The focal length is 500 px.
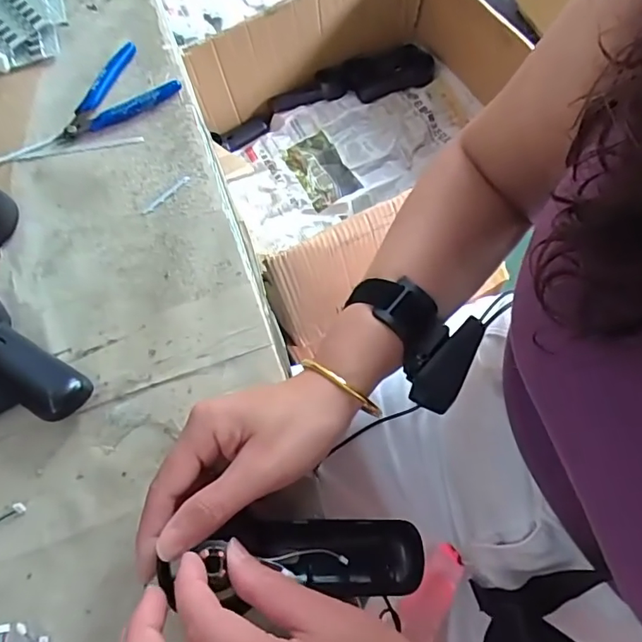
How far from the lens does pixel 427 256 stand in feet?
1.136

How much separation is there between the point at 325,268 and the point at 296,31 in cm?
44.6

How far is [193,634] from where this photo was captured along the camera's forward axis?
0.216m

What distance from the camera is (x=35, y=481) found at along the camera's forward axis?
1.183 ft

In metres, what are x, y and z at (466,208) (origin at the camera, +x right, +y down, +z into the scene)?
(0.100, -0.077, 0.345)

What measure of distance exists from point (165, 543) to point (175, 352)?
0.504 feet

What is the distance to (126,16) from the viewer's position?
1.732 feet

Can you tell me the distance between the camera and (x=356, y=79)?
94.0 centimetres

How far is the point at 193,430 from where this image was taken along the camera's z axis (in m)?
0.289

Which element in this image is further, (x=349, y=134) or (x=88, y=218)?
(x=349, y=134)

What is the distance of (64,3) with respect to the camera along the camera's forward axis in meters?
0.537

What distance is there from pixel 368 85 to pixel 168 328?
2.416 ft

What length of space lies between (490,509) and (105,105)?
48.9 cm

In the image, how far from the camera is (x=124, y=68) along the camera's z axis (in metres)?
0.491

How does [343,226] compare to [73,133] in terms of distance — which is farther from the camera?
[343,226]

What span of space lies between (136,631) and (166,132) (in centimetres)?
40.0

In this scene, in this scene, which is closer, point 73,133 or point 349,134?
point 73,133

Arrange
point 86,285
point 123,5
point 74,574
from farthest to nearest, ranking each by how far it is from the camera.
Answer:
point 123,5, point 86,285, point 74,574

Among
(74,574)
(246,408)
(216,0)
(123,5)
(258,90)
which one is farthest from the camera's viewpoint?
(216,0)

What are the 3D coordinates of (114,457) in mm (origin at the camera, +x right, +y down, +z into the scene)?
(-149, 98, 363)

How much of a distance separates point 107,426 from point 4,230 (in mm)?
205

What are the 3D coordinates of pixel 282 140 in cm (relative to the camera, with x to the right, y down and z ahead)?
(-7.2, -33.3, 93.0)

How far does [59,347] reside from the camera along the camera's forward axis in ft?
1.299
